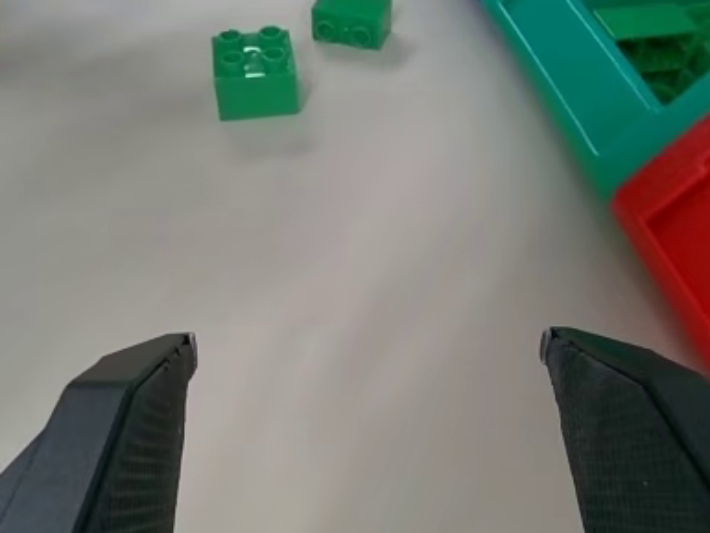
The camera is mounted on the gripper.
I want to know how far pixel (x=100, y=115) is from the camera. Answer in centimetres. 28.9 cm
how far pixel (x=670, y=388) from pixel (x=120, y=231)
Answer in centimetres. 21.1 cm
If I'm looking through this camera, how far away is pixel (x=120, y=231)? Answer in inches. 9.9 in
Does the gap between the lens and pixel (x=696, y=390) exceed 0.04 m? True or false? true
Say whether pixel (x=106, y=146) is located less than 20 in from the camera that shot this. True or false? true
